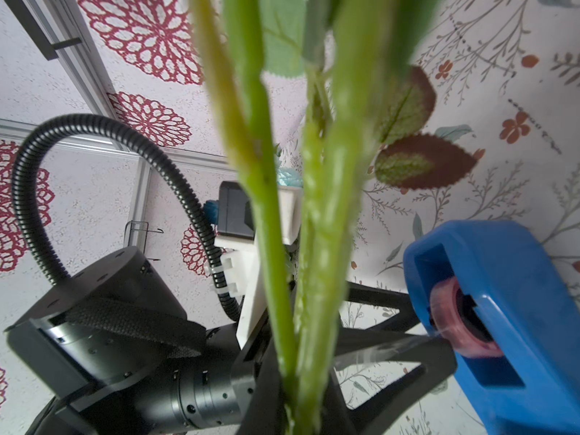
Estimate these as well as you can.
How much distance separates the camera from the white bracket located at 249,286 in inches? 5
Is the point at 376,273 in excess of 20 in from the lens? no
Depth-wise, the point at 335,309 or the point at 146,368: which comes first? point at 335,309
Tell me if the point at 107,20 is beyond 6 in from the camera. yes
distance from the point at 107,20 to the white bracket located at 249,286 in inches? 18
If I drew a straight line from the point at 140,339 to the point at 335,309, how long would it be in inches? 5
